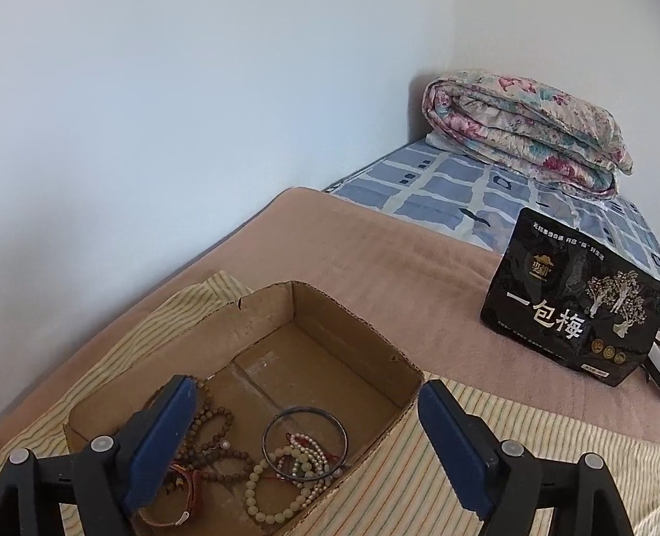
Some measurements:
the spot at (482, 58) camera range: 107.9 cm
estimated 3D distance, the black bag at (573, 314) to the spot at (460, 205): 40.0 cm
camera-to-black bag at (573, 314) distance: 29.0 cm
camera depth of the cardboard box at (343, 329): 29.2 cm
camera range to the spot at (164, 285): 39.2 cm
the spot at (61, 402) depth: 23.7 cm
